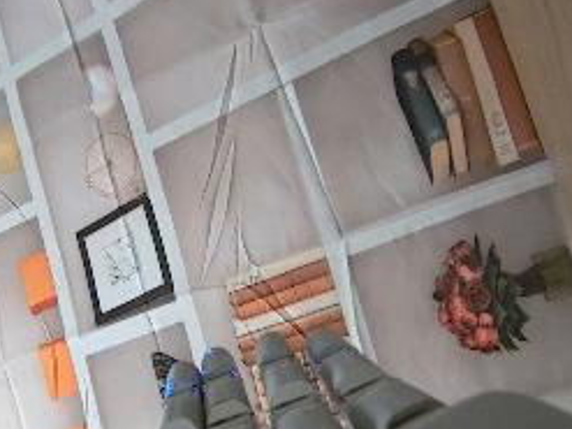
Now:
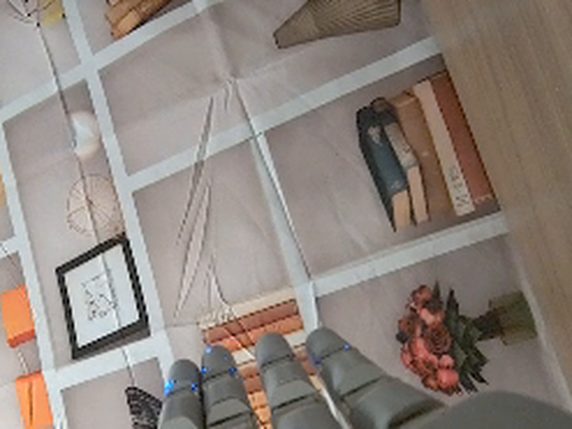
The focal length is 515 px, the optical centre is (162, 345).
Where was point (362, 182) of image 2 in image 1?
[397, 131]
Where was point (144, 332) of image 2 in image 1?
[169, 297]
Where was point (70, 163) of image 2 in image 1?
[87, 121]
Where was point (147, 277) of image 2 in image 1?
[170, 239]
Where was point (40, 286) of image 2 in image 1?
[60, 251]
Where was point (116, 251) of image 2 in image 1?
[138, 213]
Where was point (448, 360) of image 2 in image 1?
[487, 318]
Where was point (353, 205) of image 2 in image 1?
[387, 156]
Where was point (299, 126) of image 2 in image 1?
[330, 72]
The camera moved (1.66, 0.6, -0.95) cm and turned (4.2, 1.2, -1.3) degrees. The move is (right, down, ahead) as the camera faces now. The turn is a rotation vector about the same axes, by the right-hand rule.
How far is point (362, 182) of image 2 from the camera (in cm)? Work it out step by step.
Same point in image 1: (397, 131)
Lens distortion: small, but non-square pixels can throw off triangulation
Estimated depth ≈ 50.8 cm
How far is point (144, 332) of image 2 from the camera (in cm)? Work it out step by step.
Same point in image 1: (169, 297)
Lens distortion: small
With the camera's turn undone = (169, 297) rotated by (-4.2, -1.2, 1.3) degrees = (159, 335)
Disparity in x = 159 − 144 = 15 px
Pixels from centre = 159 − 162 = -3 px
Depth = (focal length × move right − pixels from centre × move ahead) ÷ disparity = (515 × 1.66 − (-3) × (-0.95)) ÷ 15 = (854.9 − 2.85) ÷ 15 = 852.05 ÷ 15 = 56.8 cm
